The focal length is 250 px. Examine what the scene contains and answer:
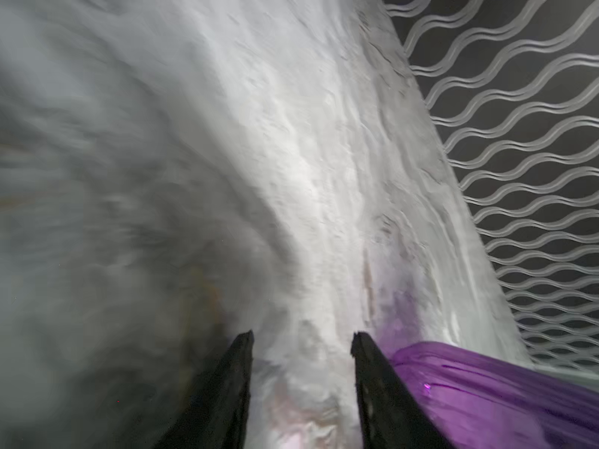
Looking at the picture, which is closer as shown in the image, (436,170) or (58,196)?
(58,196)

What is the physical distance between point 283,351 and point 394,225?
0.145 m

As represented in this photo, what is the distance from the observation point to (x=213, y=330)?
0.099m

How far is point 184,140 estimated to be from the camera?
100mm

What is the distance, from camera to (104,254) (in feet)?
0.259

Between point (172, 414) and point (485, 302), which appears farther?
point (485, 302)

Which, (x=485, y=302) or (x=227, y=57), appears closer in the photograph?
(x=227, y=57)

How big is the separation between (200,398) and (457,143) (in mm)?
470

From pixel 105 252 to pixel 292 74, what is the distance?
0.432ft

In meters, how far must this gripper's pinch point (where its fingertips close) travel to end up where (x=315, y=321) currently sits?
0.041

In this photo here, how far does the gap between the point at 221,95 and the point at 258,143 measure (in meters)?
0.026

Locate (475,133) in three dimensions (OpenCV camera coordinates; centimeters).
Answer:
(27.7, -13.5, 38.2)

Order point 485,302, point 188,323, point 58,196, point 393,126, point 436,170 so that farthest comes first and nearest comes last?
point 485,302 → point 436,170 → point 393,126 → point 188,323 → point 58,196

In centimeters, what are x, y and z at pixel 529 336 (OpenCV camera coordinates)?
(59.9, 27.2, 65.6)

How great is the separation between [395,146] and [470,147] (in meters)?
0.242

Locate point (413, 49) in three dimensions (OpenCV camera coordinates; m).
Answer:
(0.162, -0.231, 0.339)

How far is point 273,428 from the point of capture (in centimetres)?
11.2

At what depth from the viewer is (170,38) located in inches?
3.97

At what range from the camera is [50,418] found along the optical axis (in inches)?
2.68

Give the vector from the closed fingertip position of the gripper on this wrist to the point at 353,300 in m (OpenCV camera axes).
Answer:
(0.034, -0.001, 0.066)

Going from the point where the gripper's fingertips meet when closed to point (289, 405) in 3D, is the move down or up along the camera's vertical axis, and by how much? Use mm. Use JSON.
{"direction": "down", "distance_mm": 31}

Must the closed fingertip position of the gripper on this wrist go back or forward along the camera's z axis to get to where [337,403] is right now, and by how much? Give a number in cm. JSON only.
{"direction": "forward", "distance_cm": 4.4}

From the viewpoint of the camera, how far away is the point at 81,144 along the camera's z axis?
78 millimetres

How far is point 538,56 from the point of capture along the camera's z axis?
29.6cm

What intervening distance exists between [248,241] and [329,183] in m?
0.071

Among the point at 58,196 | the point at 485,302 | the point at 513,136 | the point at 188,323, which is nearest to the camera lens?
the point at 58,196

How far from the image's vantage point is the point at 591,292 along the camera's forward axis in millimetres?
494
